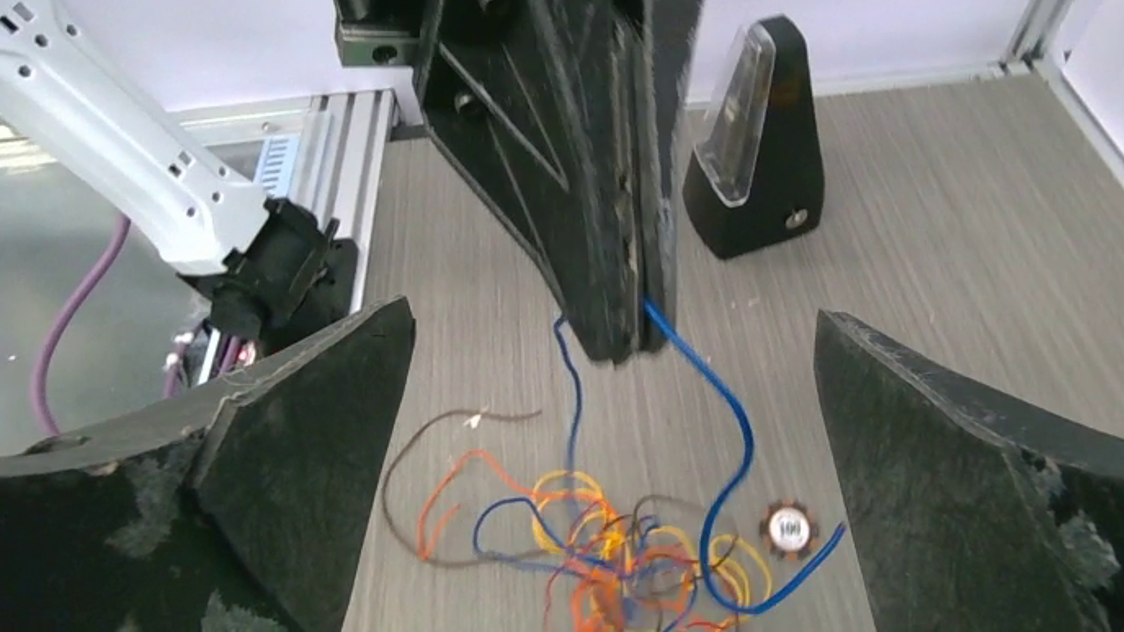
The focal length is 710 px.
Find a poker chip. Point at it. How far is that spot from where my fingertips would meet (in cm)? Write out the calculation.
Where the fingertips would meet: at (608, 322), depth ≈ 14.9 cm
Poker chip: at (789, 529), depth ≈ 48.1 cm
Ahead = object depth - fingertip depth = 48.1 - 14.9 = 33.2 cm
Right of the fingertips ≈ 11.7 cm
Down from the fingertips ≈ 18.0 cm
Straight-line distance = sqrt(ahead^2 + right^2 + down^2) = sqrt(33.2^2 + 11.7^2 + 18.0^2) = 39.5 cm
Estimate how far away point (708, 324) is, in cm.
58.6
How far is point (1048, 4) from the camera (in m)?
0.756
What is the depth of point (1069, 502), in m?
0.065
